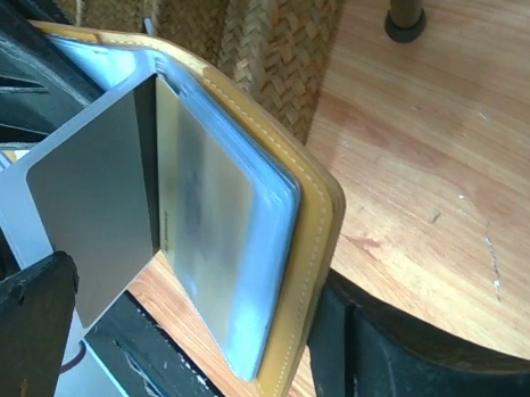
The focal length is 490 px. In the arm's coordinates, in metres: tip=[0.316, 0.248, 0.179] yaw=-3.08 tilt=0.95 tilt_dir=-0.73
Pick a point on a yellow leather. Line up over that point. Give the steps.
Yellow leather: pixel (322, 196)
Spot straight below the gripper: (203, 257)
Offset right in the image: about 0.050 m
Offset up in the image: about 0.031 m
Image right, in the arm's axes = (cos(yaw), sin(yaw)) = (cos(-3.08), sin(-3.08)) = (-0.998, -0.062)
Image up, in the arm's axes = (-sin(yaw), cos(yaw)) = (0.062, -0.998)
Move = offset right * image right + offset up * image up = 0.050 * (-0.998, -0.062) + 0.031 * (0.062, -0.998) = (-0.048, -0.034) m
Goal = tip + move = (0.316, 0.248) + (-0.048, -0.034) = (0.268, 0.214) m
Length of the move = sqrt((-0.048)^2 + (-0.034)^2) = 0.059 m
Lined up before the move (within 0.02 m)? 0.059 >= 0.02, so no
